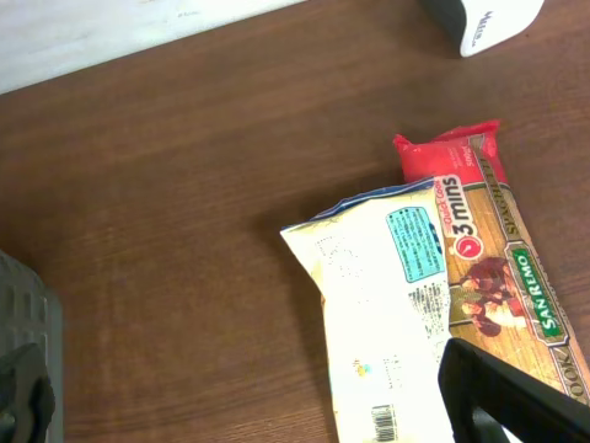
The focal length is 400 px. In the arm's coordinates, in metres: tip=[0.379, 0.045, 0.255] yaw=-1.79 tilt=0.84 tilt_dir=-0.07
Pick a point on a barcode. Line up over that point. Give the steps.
Barcode: pixel (382, 414)
Spot straight below the gripper: (295, 375)
Error right in the picture ≈ 0.066 m
Error up in the picture ≈ -0.027 m
Picture right, in the arm's axes = (cos(yaw), sin(yaw)) = (cos(-1.79), sin(-1.79)) = (-0.217, -0.976)
Picture up, in the arm's axes = (-sin(yaw), cos(yaw)) = (0.976, -0.217)
Move = error right · picture right + error up · picture up = 0.066 · (-0.217, -0.976) + (-0.027) · (0.976, -0.217) = (-0.041, -0.059) m
Goal = tip + move = (0.379, 0.045) + (-0.041, -0.059) = (0.338, -0.014) m
Length of the move = √((-0.041)² + (-0.059)²) = 0.072 m
Lined up to begin with (within 0.02 m)? 0.072 ≥ 0.02, so no
